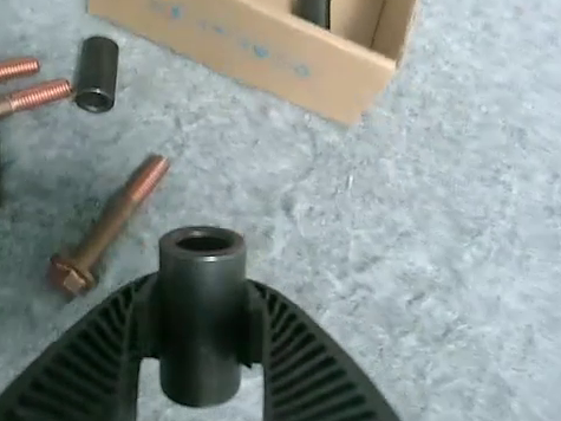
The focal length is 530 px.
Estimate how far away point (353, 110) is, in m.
0.268
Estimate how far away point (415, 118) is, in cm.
29.5
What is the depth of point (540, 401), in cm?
23.8
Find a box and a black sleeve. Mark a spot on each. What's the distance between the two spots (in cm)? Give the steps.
Box: pixel (227, 15), depth ≈ 24.3 cm
Black sleeve: pixel (204, 263), depth ≈ 11.1 cm
Difference in the image plane ≈ 9.5 cm
Depth difference = 24.3 − 11.1 = 13.2 cm
Straight-line distance = √(difference in the image plane² + depth difference²) = √(9.5² + 13.2²) = 16.3 cm
